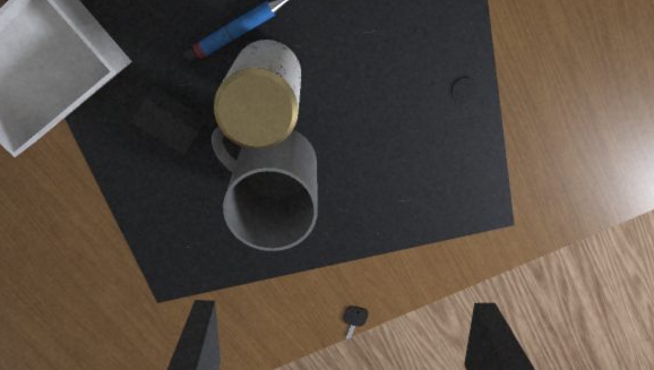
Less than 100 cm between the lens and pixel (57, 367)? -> yep
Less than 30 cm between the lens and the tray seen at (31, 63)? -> nope
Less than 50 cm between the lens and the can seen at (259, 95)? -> yep
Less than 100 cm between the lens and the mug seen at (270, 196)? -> yep
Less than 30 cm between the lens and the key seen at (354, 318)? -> nope
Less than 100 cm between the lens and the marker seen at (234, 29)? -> yep
